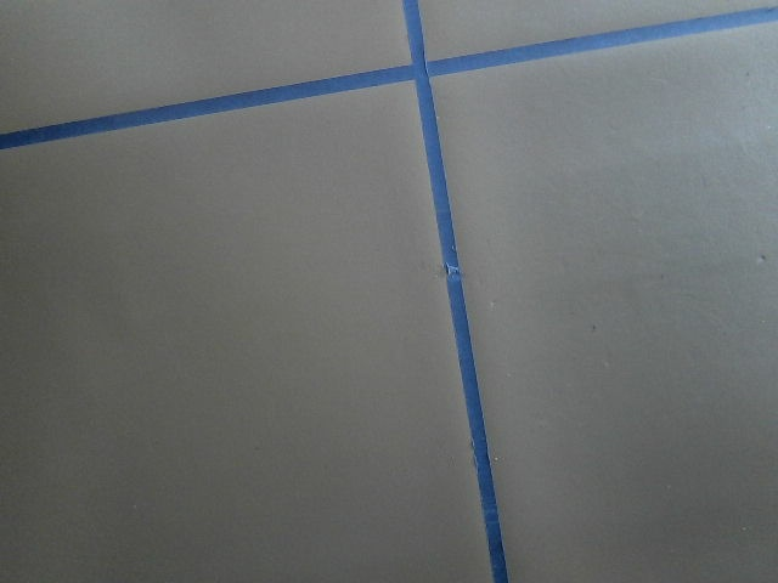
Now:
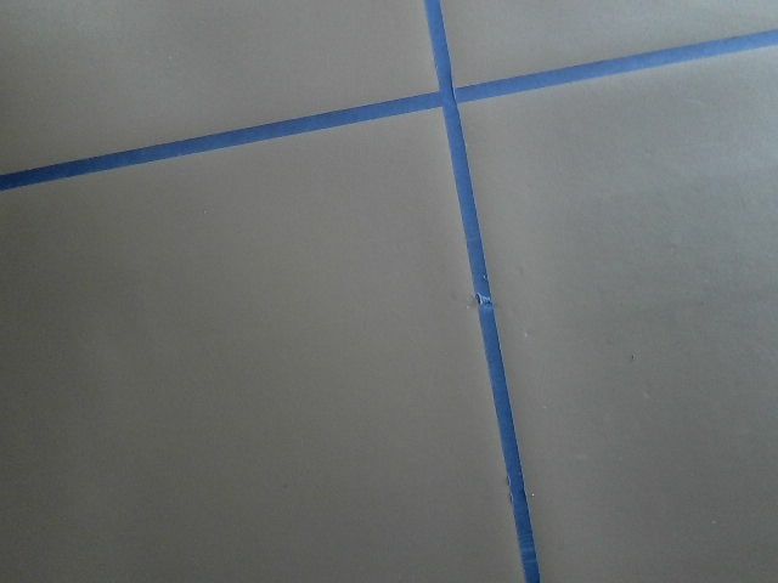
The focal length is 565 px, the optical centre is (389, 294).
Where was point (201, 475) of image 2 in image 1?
[173, 437]
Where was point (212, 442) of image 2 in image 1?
[184, 405]
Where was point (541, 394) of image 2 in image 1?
[506, 361]
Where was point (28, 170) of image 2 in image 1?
[5, 134]
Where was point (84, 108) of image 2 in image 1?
[61, 74]
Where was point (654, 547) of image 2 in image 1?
[611, 510]
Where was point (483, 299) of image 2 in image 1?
[451, 269]
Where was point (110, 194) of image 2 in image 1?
[86, 160]
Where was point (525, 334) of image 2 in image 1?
[491, 304]
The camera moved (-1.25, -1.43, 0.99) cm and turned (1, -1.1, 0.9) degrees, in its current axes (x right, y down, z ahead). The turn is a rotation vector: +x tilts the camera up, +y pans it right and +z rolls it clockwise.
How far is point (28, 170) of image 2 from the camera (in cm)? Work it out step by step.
Match in image 1: (5, 134)
Lens distortion: small
With the camera's turn undone = (5, 134) rotated by (-1, 1.1, -0.9) degrees = (20, 152)
Parallax in y = 152 - 170 = -18 px
Pixels from centre = 152 - 294 = -142 px
Depth = (focal length · move down - pixels from centre · move ahead) / parallax = (565 · (-1.43) - (-142) · 0.99) / (-18) = (-807.95 - (-140.58)) / (-18) = -667.37 / (-18) = 37.1 cm
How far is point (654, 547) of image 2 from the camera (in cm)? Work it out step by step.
Match in image 1: (611, 510)
Lens distortion: small
With the camera's turn undone = (611, 510) rotated by (-1, 1.1, -0.9) degrees = (629, 519)
Parallax in y = 519 - 547 = -28 px
Pixels from centre = 519 - 294 = 225 px
Depth = (focal length · move down - pixels from centre · move ahead) / parallax = (565 · (-1.43) - 225 · 0.99) / (-28) = (-807.95 - 222.75) / (-28) = -1030.7 / (-28) = 36.8 cm
